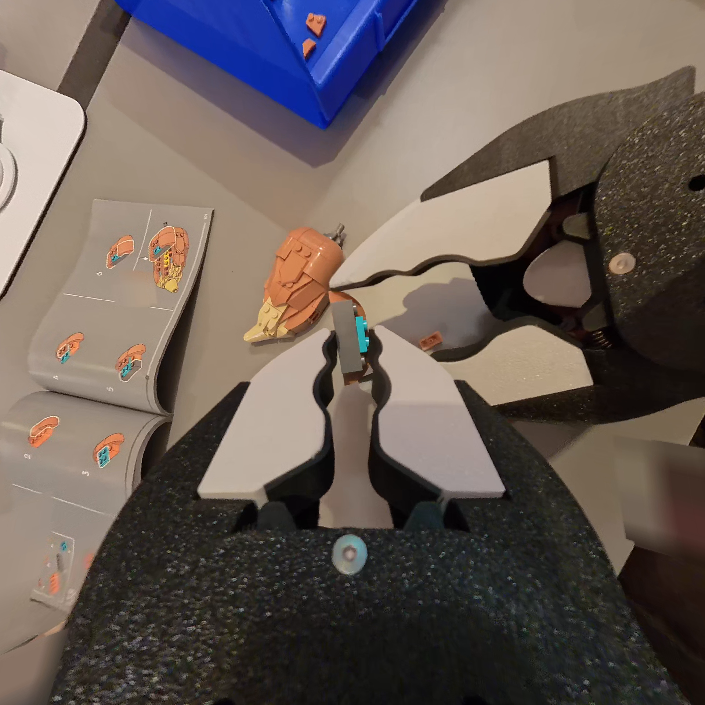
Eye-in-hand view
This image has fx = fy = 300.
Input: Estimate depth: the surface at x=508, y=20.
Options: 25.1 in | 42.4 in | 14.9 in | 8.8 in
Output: 8.8 in
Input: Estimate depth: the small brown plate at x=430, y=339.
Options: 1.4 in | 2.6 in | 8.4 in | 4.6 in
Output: 8.4 in
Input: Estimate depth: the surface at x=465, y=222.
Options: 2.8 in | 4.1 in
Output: 4.1 in
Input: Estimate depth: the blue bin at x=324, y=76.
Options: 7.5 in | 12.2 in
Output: 7.5 in
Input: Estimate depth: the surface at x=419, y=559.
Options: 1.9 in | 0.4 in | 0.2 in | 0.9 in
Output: 1.9 in
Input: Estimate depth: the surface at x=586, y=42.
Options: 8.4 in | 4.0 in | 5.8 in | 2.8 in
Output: 8.4 in
